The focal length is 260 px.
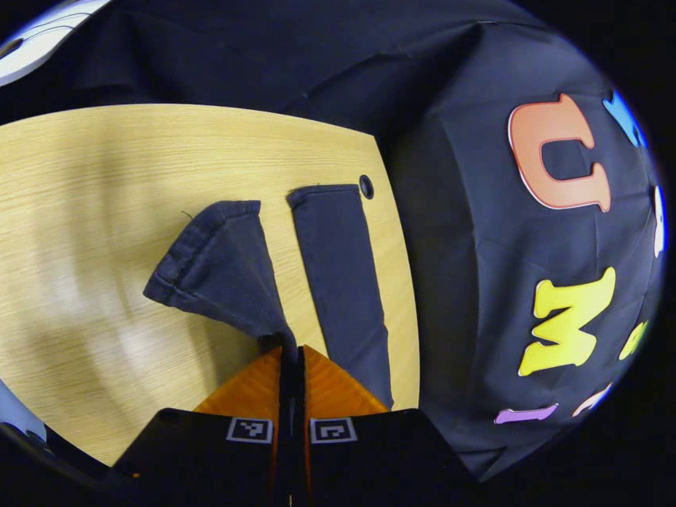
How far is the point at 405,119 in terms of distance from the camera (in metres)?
0.598

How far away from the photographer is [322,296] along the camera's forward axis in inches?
13.96

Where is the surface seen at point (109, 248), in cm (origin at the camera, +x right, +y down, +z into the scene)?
(-18.0, -0.3, 14.0)

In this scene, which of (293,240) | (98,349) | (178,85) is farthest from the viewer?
(178,85)

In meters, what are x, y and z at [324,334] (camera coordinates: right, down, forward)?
(-0.017, 0.135, 0.352)

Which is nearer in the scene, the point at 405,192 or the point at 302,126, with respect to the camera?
the point at 302,126

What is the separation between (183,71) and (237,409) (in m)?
0.883

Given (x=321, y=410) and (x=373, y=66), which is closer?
(x=321, y=410)

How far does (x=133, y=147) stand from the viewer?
15.6 cm

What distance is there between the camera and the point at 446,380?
721 mm

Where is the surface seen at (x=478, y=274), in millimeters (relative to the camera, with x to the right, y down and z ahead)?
(389, 64, 616)

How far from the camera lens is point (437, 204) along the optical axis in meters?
0.628

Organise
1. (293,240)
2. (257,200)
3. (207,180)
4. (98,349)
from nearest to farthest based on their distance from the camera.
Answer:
(98,349), (207,180), (257,200), (293,240)

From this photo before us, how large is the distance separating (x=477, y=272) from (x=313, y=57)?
81.4cm

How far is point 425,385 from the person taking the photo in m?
0.786

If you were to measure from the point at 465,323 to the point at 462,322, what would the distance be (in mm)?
11

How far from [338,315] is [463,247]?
1.418 feet

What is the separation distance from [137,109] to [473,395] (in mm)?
1106

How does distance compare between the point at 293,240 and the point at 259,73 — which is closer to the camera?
the point at 293,240

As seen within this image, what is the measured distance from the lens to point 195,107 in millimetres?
214

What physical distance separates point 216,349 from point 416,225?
24.18 inches

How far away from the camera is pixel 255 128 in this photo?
0.956 feet

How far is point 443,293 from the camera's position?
69.9 cm
